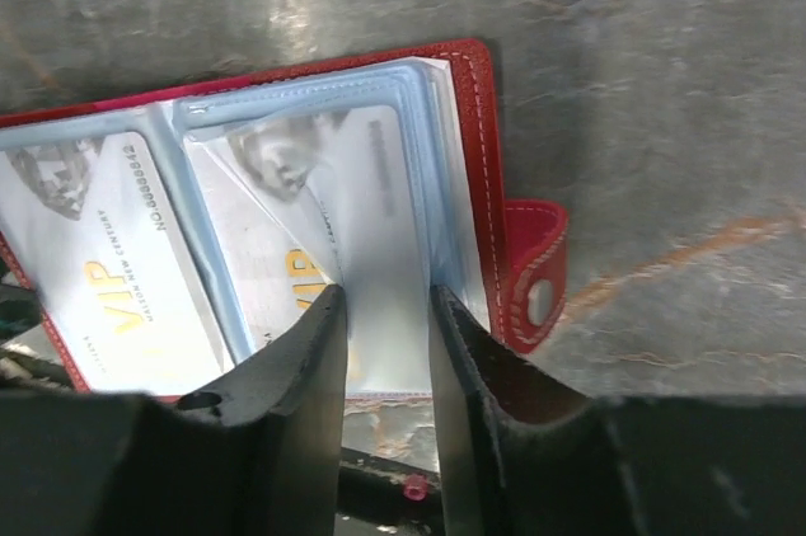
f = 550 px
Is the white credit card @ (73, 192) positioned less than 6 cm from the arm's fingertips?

no

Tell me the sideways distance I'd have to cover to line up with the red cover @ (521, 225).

33 mm right, approximately.

